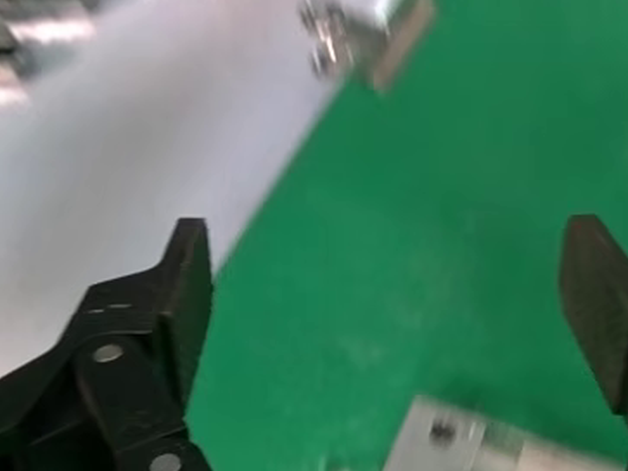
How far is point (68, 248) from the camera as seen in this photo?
489 mm

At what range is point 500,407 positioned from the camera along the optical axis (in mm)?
258

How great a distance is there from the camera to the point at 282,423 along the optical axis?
0.872ft

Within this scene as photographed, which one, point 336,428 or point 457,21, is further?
point 457,21

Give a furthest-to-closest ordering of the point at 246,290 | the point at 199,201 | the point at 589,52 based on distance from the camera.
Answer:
the point at 199,201 → the point at 589,52 → the point at 246,290

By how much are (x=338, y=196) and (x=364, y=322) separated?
66 millimetres

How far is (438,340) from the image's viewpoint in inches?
10.90

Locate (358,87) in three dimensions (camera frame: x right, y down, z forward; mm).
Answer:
(22, -73, 370)

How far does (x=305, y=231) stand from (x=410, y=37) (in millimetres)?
134

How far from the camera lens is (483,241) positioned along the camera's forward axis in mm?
302

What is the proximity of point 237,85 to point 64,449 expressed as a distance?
48.3 cm

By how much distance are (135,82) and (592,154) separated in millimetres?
382

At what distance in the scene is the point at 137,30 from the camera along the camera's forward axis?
2.080 ft

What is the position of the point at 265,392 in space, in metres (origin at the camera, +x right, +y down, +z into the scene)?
(-0.017, 0.056, 0.274)

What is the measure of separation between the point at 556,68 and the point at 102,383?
30.7 centimetres

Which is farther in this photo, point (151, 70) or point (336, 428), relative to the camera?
point (151, 70)

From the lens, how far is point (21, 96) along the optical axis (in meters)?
0.599

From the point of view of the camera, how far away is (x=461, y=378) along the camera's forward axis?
26.6 centimetres

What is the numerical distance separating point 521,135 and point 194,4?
400 mm

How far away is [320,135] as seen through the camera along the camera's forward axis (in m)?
0.354

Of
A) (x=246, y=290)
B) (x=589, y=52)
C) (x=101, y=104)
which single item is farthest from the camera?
(x=101, y=104)

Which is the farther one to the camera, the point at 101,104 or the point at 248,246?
the point at 101,104

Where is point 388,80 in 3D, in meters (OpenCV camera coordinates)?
(0.037, -0.077, 0.371)
